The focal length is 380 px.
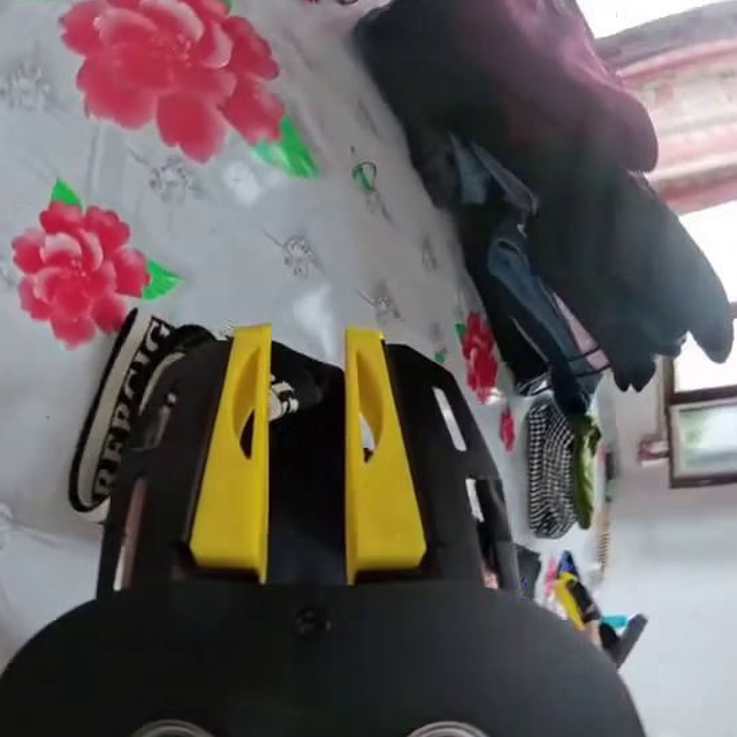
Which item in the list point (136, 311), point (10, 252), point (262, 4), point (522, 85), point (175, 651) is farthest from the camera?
point (522, 85)

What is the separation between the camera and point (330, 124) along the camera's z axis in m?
0.307

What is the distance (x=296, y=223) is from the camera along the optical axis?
0.268 meters

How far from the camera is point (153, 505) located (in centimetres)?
6.5

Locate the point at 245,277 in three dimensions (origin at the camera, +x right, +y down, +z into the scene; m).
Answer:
(-0.079, -0.058, 0.229)

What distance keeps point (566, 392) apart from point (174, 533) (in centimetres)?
64.3

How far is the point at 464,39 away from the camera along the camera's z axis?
308 mm

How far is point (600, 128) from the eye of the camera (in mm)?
314

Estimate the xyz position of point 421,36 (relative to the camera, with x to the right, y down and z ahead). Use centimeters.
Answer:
(7.4, -37.1, 32.6)

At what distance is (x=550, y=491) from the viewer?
2.169 ft

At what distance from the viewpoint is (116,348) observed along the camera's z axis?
0.160 meters

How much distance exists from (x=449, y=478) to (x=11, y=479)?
0.176m

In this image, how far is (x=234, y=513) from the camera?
0.068 m

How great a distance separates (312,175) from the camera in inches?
11.21

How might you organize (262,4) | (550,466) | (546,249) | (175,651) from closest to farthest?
(175,651) < (262,4) < (546,249) < (550,466)

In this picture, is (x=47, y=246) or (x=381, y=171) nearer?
(x=47, y=246)

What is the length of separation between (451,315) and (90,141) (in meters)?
0.410

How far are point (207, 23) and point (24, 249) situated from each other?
0.767 ft

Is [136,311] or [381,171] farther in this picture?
[381,171]

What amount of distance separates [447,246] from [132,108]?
398mm

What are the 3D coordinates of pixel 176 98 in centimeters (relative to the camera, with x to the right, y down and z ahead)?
(-12.2, -17.6, 18.6)

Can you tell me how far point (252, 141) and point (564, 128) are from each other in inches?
13.01

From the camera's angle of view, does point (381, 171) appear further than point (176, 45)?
Yes
